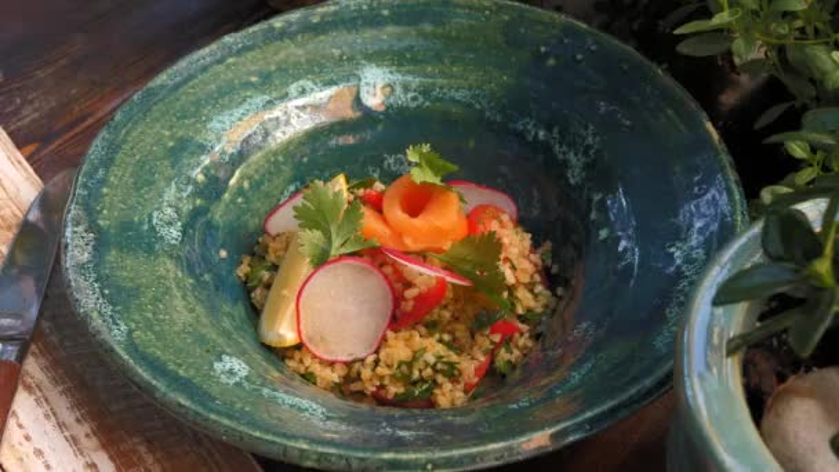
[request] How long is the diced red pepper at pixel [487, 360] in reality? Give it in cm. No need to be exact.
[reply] 3 centimeters.
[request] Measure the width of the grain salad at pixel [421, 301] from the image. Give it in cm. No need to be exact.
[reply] 10 centimeters.
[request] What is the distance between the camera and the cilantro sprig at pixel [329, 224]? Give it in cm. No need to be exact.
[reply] 47 centimeters.
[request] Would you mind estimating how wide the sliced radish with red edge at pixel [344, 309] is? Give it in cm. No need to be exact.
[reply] 3 centimeters.
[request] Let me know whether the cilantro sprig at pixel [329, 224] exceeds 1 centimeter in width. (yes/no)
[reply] Yes.
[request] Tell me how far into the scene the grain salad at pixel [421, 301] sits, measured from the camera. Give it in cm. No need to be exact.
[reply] 47 centimeters.
